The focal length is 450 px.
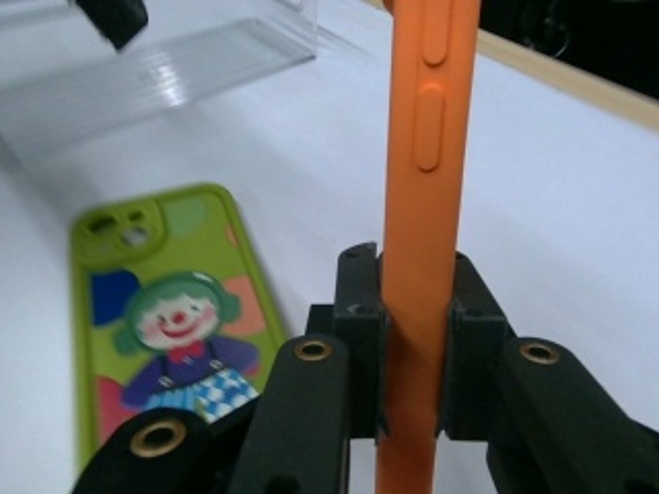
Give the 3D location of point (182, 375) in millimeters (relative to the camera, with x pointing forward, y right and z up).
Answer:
(163, -53, -46)

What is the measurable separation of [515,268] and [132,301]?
172mm

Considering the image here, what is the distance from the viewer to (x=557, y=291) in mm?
203

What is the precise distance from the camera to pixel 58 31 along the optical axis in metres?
0.374

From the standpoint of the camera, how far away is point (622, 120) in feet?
0.988

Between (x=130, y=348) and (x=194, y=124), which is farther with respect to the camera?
(x=194, y=124)

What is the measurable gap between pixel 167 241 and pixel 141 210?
25mm

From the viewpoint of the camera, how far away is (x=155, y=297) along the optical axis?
0.186 m

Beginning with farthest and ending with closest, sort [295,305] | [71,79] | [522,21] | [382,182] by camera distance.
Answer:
[522,21] → [71,79] → [382,182] → [295,305]

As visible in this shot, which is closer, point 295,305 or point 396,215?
point 396,215

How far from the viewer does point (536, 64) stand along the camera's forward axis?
355 millimetres

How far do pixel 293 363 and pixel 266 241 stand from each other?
0.520 ft

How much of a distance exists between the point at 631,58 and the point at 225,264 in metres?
1.472

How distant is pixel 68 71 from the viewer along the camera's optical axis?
330 mm

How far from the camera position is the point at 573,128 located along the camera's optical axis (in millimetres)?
293

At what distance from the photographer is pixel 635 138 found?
286mm

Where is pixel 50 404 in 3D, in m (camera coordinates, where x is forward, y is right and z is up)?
(0.168, -0.102, -0.058)

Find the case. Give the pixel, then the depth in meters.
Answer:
(429,196), 0.075 meters
